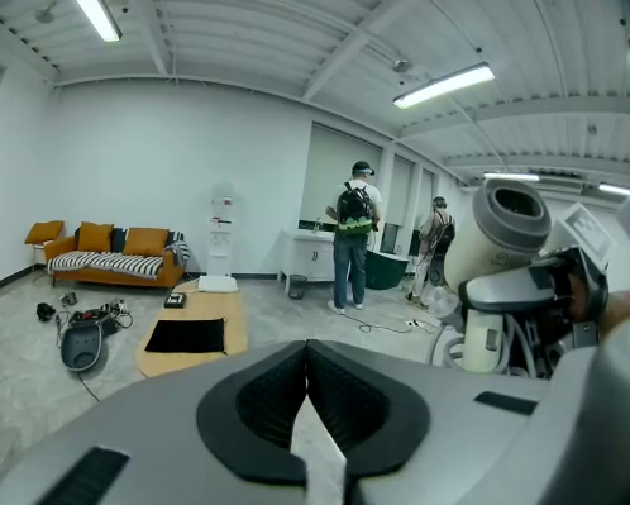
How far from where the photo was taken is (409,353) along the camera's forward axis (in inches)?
60.84

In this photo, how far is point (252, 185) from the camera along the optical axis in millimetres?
2396

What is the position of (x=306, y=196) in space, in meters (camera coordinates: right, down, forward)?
(-0.124, -0.863, 2.879)

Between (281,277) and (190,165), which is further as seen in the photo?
(281,277)

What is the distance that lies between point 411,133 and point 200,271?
157.50 inches

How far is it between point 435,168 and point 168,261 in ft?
17.413

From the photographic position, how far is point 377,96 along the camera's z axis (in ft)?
7.205

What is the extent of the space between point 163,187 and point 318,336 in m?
2.481

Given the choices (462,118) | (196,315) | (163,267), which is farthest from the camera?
(462,118)

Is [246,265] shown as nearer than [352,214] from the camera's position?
No

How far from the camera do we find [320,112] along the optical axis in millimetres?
2550

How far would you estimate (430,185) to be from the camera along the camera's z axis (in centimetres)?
403.1

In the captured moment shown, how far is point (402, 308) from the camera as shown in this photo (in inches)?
96.83

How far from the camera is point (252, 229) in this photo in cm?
252.3

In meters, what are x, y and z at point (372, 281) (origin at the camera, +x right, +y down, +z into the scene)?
(0.934, 0.471, 3.019)

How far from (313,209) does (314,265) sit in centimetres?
96.5

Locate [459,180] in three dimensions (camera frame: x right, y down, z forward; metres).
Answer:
(4.020, -1.981, 4.419)

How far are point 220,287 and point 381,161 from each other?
3.501 m

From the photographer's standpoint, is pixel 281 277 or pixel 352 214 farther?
pixel 281 277

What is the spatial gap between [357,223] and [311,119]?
1948mm

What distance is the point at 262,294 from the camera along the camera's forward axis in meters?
2.291

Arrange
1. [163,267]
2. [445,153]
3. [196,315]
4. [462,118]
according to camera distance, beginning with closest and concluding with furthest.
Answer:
[196,315]
[163,267]
[462,118]
[445,153]

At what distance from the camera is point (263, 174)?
2428 millimetres
